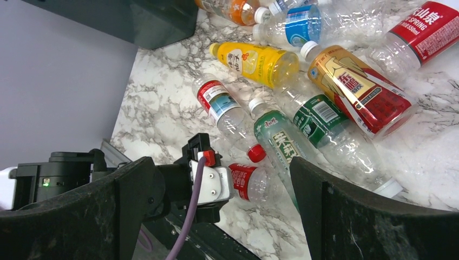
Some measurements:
Is the green label located at 319,116 left of the claw? Answer yes or no.
=> no
Horizontally in the image, is the green label located at 319,116 on the left or the right of the red label located at 427,30?
=> left
With the red label located at 427,30 as reference, answer right or left: where is the yellow bottle in the image?
=> left
Which direction on screen, down or up, brings the yellow bottle to the green label located at 319,116?
=> down
To place the green label located at 319,116 at the red label located at 427,30, would a person move it down or up in the picture?
=> up
Would the fingertips move past the green label located at 319,116 with the gripper advancing 10 cm? Answer yes or no.
=> no
